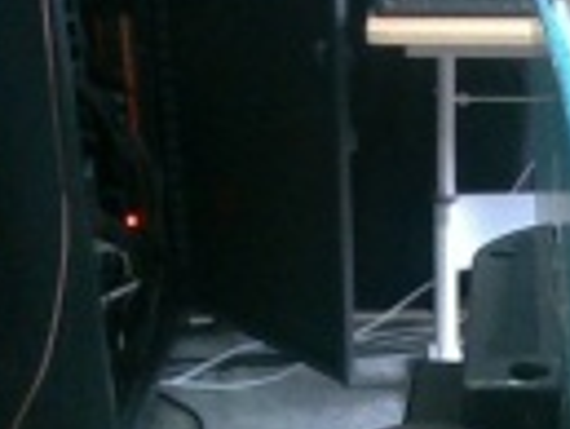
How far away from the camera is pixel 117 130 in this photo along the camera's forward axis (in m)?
1.870

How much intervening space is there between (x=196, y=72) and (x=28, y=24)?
0.616 meters

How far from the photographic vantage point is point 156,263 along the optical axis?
198.9cm

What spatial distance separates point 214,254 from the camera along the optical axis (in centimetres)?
204.2

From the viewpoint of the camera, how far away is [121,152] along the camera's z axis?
1902 mm

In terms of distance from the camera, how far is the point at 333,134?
162.9 centimetres

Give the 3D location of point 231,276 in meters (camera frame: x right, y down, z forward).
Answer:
(-0.096, 0.127, 2.002)

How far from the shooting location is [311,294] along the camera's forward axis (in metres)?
1.766

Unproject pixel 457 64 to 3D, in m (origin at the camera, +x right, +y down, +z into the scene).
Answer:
(0.344, -0.299, 1.904)

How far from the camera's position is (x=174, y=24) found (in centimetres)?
200.8

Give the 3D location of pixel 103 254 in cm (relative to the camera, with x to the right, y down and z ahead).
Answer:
(-29.2, 7.1, 173.3)

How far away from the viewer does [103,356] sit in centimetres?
153.4

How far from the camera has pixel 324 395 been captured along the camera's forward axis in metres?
1.944

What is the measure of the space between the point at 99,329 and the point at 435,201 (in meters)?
0.691
